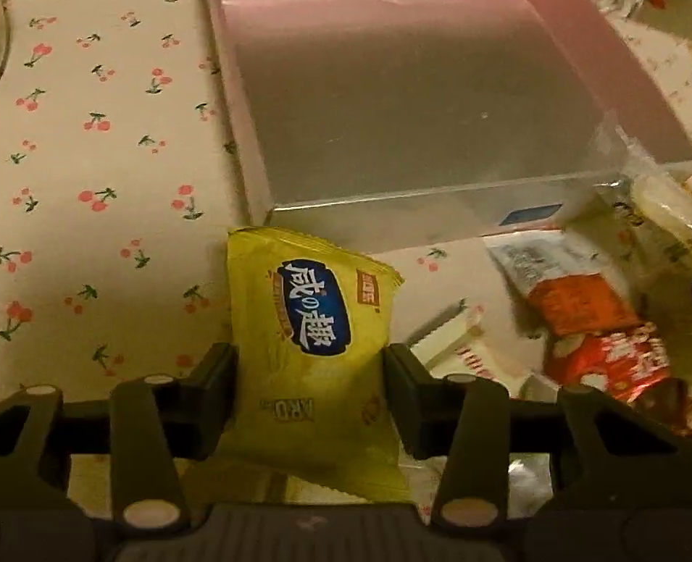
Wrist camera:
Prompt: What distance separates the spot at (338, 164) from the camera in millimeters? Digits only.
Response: 254

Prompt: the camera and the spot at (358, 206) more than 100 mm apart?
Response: yes

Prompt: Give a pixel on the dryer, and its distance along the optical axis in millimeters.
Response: not in view

